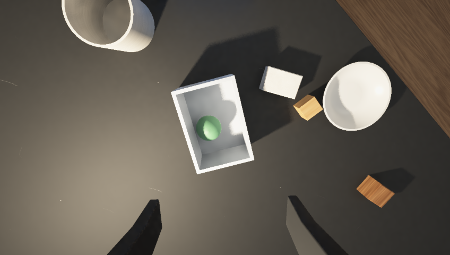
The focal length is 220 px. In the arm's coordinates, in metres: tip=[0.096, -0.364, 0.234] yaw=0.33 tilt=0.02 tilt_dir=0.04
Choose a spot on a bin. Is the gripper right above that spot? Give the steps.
Bin: pixel (228, 117)
Going straight down, the gripper lands at: (219, 125)
Gap right in the image ≈ 0.016 m
Gap up in the image ≈ 0.006 m
Image right, in the arm's axes = (cos(yaw), sin(yaw)) = (cos(0.33), sin(0.33)) = (0.946, 0.324)
Image up, in the arm's axes = (-sin(yaw), cos(yaw)) = (-0.324, 0.946)
Move = gap right · image right + gap up · image up = 0.016 · (0.946, 0.324) + 0.006 · (-0.324, 0.946) = (0.013, 0.011) m
Goal = tip + move = (0.096, -0.364) + (0.013, 0.011) = (0.109, -0.353) m
Length of the move = √(0.013² + 0.011²) = 0.017 m
Lined up (within 0.02 m)? 0.017 < 0.02, so yes
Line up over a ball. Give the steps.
Ball: pixel (208, 128)
Going straight down, the gripper lands at: (219, 125)
Gap right in the image ≈ -0.017 m
Gap up in the image ≈ 0.000 m
Image right, in the arm's axes = (cos(yaw), sin(yaw)) = (cos(0.33), sin(0.33)) = (0.946, 0.324)
Image up, in the arm's axes = (-sin(yaw), cos(yaw)) = (-0.324, 0.946)
Move = gap right · image right + gap up · image up = -0.017 · (0.946, 0.324) + 0.000 · (-0.324, 0.946) = (-0.016, -0.006) m
Goal = tip + move = (0.096, -0.364) + (-0.016, -0.006) = (0.080, -0.370) m
Length of the move = √((-0.016)² + (-0.006)²) = 0.017 m
Lined up before moving (within 0.02 m)? 0.017 < 0.02, so yes
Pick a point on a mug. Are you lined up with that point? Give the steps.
Mug: pixel (110, 23)
Going straight down, the gripper lands at: (219, 125)
Gap right in the image ≈ -0.164 m
Gap up in the image ≈ 0.161 m
Image right, in the arm's axes = (cos(yaw), sin(yaw)) = (cos(0.33), sin(0.33)) = (0.946, 0.324)
Image up, in the arm's axes = (-sin(yaw), cos(yaw)) = (-0.324, 0.946)
Move = gap right · image right + gap up · image up = -0.164 · (0.946, 0.324) + 0.161 · (-0.324, 0.946) = (-0.207, 0.099) m
Goal = tip + move = (0.096, -0.364) + (-0.207, 0.099) = (-0.111, -0.265) m
Length of the move = √((-0.207)² + 0.099²) = 0.229 m
Lined up (within 0.02 m)? 0.229 ≥ 0.02, so no
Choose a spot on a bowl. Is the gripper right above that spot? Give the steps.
Bowl: pixel (357, 96)
Going straight down, the gripper lands at: (219, 125)
Gap right in the image ≈ 0.242 m
Gap up in the image ≈ 0.038 m
Image right, in the arm's axes = (cos(yaw), sin(yaw)) = (cos(0.33), sin(0.33)) = (0.946, 0.324)
Image up, in the arm's axes = (-sin(yaw), cos(yaw)) = (-0.324, 0.946)
Move = gap right · image right + gap up · image up = 0.242 · (0.946, 0.324) + 0.038 · (-0.324, 0.946) = (0.217, 0.114) m
Goal = tip + move = (0.096, -0.364) + (0.217, 0.114) = (0.313, -0.250) m
Length of the move = √(0.217² + 0.114²) = 0.245 m
Lined up (within 0.02 m)? 0.245 ≥ 0.02, so no
